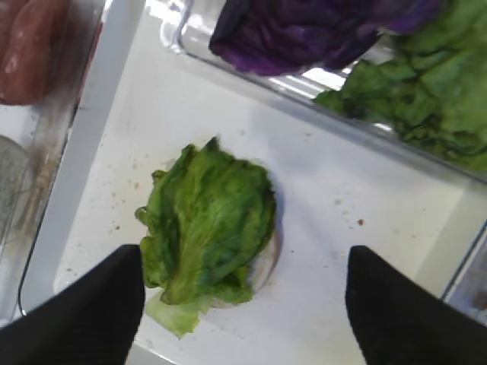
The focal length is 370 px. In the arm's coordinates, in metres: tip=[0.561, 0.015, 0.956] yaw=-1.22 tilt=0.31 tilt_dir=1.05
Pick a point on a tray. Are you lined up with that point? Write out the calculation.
Tray: at (347, 194)
Going straight down, the gripper lands at: (283, 193)
Gap right in the image ≈ 0.041 m
Gap up in the image ≈ 0.001 m
Image right, in the arm's axes = (cos(yaw), sin(yaw)) = (cos(-1.22), sin(-1.22)) = (0.344, -0.939)
Image up, in the arm's axes = (-sin(yaw), cos(yaw)) = (0.939, 0.344)
Move = gap right * image right + gap up * image up = 0.041 * (0.344, -0.939) + 0.001 * (0.939, 0.344) = (0.015, -0.038) m
New position = tip + move = (0.561, 0.015) + (0.015, -0.038) = (0.576, -0.023) m
Distance to move = sqrt(0.015^2 + (-0.038)^2) = 0.041 m
Lined up (within 0.02 m)? 0.041 >= 0.02, so no
